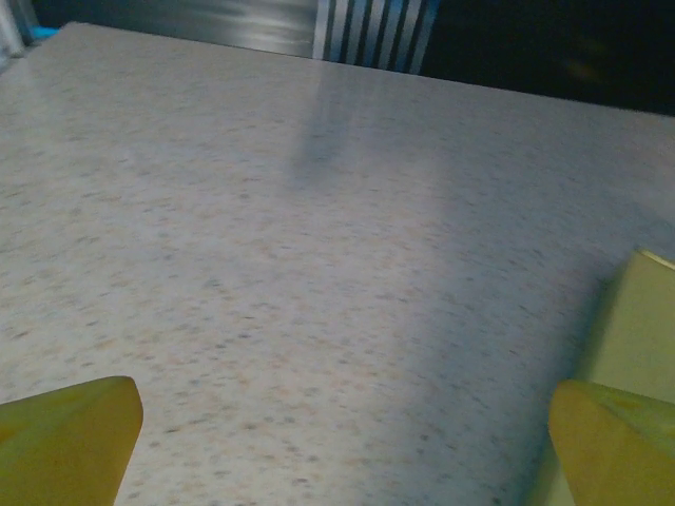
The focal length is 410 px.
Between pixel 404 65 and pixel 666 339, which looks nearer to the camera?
pixel 666 339

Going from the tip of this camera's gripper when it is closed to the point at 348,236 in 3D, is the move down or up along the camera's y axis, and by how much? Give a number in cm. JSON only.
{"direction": "up", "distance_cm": 4.5}

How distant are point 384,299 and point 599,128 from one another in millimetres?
371

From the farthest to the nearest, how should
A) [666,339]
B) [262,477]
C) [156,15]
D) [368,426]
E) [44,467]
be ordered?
[156,15], [666,339], [368,426], [262,477], [44,467]

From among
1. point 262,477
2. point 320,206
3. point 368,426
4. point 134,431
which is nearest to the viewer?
point 134,431

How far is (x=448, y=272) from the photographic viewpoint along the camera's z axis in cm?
26.5

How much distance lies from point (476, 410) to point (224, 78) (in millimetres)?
358

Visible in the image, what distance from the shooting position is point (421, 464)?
0.600 ft

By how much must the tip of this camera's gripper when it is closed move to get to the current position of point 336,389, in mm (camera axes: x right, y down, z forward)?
(-1, 33, 108)

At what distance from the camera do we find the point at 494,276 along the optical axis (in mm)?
269

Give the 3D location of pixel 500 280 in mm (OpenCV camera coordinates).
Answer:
(106, 19, 267)

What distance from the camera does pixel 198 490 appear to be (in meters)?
0.16

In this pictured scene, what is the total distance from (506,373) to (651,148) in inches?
14.51

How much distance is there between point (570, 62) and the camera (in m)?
0.46

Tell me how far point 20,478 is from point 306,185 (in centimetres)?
25.7

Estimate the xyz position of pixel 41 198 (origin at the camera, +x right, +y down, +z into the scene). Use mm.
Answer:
(-186, -34, 255)

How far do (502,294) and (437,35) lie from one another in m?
0.32

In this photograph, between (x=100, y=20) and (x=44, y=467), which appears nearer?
(x=44, y=467)

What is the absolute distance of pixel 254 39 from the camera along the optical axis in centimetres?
44.2

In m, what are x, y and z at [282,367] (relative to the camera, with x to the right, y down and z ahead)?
(-0.028, 0.057, 0.204)

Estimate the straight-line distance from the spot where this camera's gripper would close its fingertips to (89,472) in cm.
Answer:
5.2

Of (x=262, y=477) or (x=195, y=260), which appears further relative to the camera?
(x=195, y=260)

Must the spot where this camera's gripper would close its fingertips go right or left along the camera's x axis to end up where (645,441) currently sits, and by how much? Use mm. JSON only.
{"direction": "right", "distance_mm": 48}

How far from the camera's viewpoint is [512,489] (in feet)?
0.59

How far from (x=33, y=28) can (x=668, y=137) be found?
27.45 inches

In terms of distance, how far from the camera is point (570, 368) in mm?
229

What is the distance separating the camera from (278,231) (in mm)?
267
